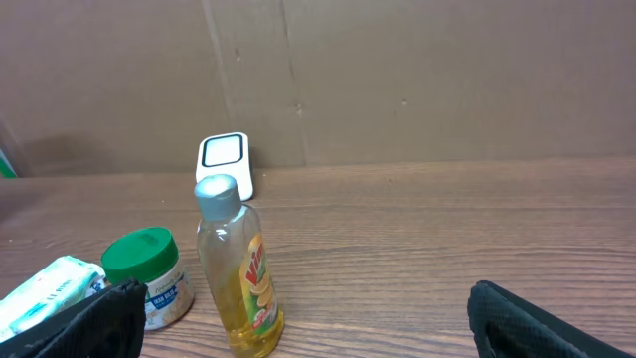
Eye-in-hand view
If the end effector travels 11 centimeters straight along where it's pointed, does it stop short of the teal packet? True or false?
true
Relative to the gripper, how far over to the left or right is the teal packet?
left 24.4 centimeters
